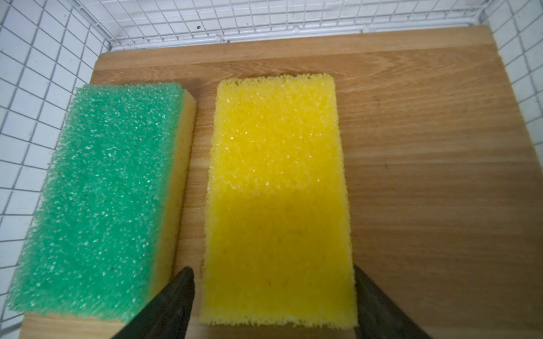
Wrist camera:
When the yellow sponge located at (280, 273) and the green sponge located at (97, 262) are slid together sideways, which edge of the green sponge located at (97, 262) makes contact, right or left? right
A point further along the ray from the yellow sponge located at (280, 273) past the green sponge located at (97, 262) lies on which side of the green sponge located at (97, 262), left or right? left
